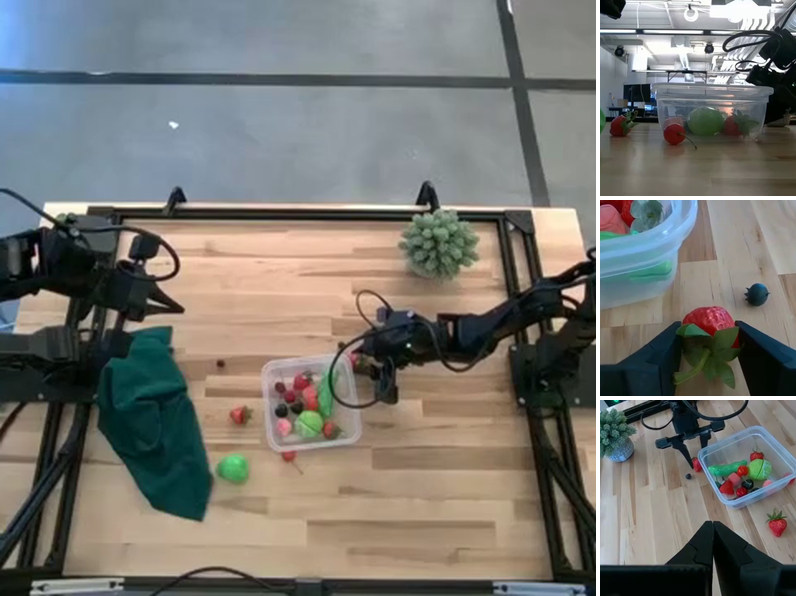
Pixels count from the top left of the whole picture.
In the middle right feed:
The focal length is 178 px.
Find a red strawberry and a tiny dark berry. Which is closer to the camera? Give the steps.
Red strawberry: at (710, 326), depth ≈ 9.2 cm
Tiny dark berry: at (757, 293), depth ≈ 11.7 cm
Compare the depths: 9.2 < 11.7
Answer: red strawberry
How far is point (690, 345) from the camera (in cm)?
9.5
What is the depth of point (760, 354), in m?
0.072
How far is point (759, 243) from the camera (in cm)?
15.0
